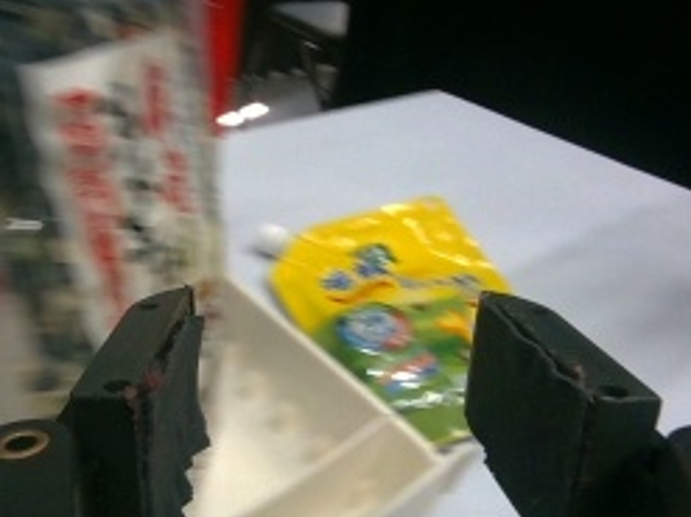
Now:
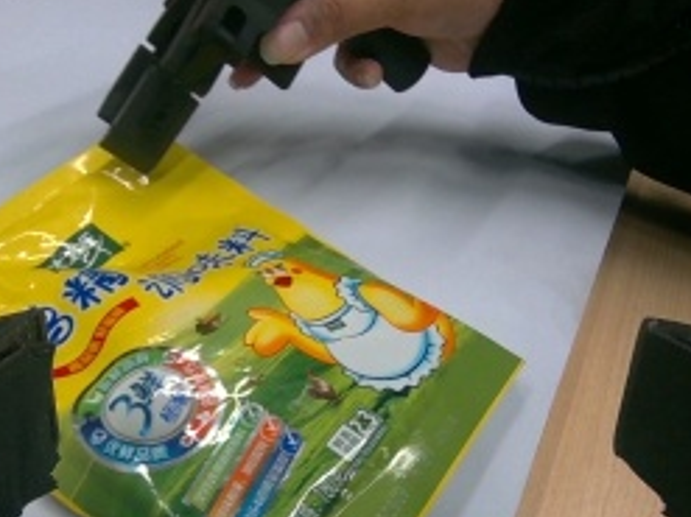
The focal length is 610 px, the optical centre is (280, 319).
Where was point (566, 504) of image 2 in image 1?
out of view
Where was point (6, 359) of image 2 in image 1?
on the gripper
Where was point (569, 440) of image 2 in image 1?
out of view
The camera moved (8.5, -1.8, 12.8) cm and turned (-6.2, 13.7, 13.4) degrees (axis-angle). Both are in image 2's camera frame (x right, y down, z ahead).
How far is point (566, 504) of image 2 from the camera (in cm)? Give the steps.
Match in image 1: out of view, so can't triangulate
Depth by eye ≈ 20.5 cm
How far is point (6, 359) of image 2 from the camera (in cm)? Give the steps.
Match in image 1: it moves with the camera, so can't triangulate
Depth by eye ≈ 7.4 cm
